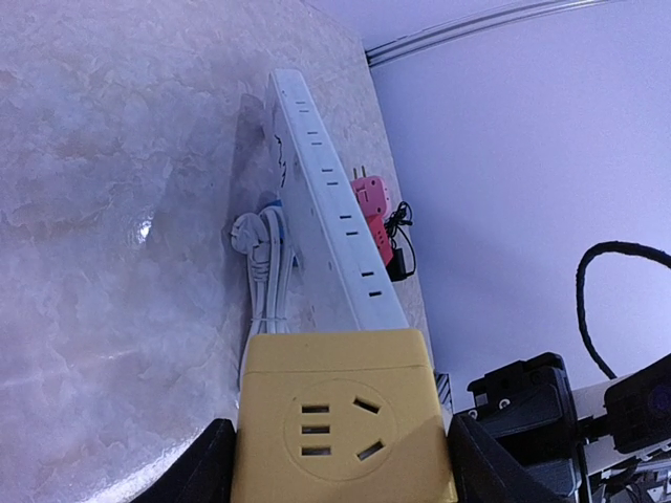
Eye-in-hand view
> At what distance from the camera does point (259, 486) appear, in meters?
That's 0.073 meters.
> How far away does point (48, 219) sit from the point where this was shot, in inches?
The depth is 7.2 inches.
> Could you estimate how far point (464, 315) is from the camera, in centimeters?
It's roughly 74.3 centimeters from the lens.
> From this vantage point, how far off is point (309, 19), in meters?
0.508 meters from the camera.
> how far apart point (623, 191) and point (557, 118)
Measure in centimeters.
It comes to 19.0 centimeters.
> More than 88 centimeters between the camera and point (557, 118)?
No
